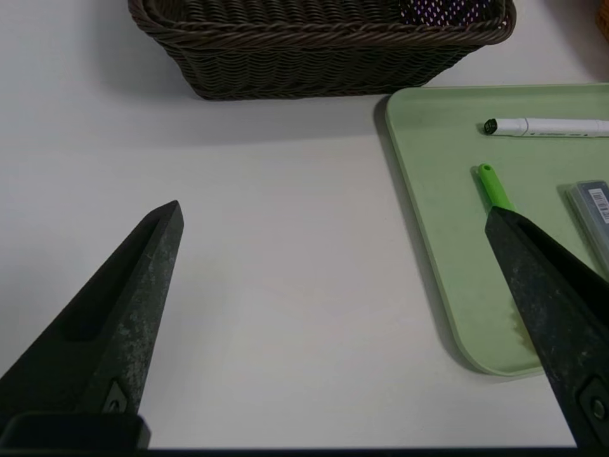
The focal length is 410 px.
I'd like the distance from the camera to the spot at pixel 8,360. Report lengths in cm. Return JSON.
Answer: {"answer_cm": 25.6}
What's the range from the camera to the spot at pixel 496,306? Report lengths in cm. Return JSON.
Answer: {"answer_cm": 31.6}
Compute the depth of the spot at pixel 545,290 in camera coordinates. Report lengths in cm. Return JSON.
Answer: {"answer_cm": 9.7}
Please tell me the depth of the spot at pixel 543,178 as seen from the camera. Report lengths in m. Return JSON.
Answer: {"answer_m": 0.381}
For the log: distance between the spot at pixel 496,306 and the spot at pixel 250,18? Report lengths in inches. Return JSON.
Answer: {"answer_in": 14.1}
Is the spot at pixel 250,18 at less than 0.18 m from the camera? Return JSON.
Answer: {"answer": false}
